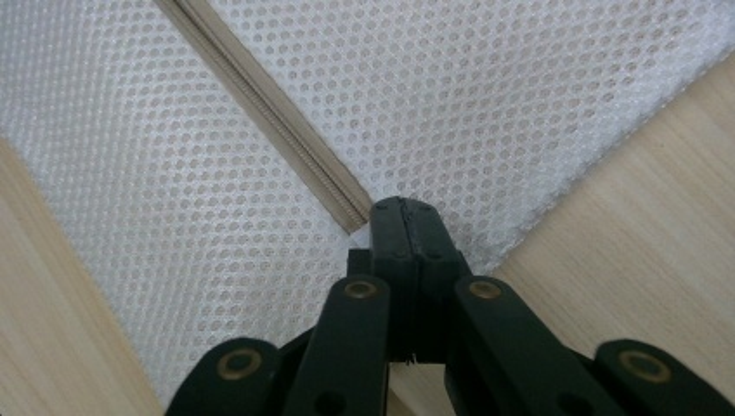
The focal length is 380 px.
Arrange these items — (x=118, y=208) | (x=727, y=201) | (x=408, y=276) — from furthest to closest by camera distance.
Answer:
(x=118, y=208), (x=727, y=201), (x=408, y=276)

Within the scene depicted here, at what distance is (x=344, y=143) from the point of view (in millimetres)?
118

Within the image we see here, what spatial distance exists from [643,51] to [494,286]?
88 mm

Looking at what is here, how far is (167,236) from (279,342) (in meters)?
0.054

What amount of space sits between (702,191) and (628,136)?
25mm

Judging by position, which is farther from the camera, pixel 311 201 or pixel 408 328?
pixel 311 201

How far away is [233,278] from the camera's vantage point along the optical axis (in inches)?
4.64

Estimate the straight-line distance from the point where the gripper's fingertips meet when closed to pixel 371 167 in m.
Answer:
0.021

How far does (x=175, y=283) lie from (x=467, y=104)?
0.353 feet

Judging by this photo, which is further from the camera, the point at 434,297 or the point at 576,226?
the point at 576,226

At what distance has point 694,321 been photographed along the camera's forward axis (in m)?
0.102

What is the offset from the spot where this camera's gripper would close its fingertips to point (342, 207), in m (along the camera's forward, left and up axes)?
(0.005, 0.016, 0.007)

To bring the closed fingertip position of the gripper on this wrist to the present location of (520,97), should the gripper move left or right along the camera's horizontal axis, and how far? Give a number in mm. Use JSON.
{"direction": "right", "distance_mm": 37}

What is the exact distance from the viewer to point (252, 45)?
0.126m

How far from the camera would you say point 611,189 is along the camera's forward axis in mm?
109

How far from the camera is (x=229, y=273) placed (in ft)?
0.388

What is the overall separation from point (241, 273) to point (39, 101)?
0.101 meters

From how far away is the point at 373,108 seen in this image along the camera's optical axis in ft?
0.388

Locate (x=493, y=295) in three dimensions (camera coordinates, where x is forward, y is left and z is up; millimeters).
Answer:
(69, -23, -16)

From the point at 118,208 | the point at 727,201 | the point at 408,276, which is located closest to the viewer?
the point at 408,276

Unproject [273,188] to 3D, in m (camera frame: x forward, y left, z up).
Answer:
(0.120, 0.030, 0.006)

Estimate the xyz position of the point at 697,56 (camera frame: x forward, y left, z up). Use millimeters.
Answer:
(104, -92, 42)

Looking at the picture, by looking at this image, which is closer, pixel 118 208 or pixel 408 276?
pixel 408 276

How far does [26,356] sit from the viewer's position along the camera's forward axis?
0.128 metres

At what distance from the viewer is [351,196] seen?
0.384 feet

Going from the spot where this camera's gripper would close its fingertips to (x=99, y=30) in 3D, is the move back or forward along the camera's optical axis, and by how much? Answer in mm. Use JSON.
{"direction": "forward", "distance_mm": 21}

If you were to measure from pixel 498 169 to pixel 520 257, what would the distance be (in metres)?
0.026
